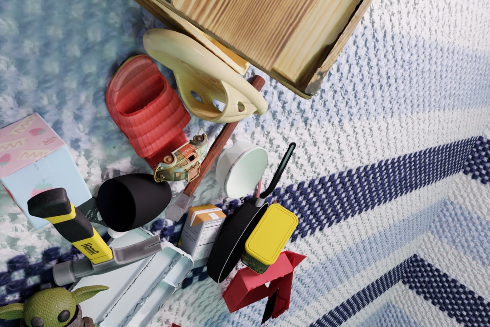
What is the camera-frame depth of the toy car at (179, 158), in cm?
65.9
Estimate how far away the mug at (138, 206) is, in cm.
67.1
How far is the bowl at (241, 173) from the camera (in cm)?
81.4
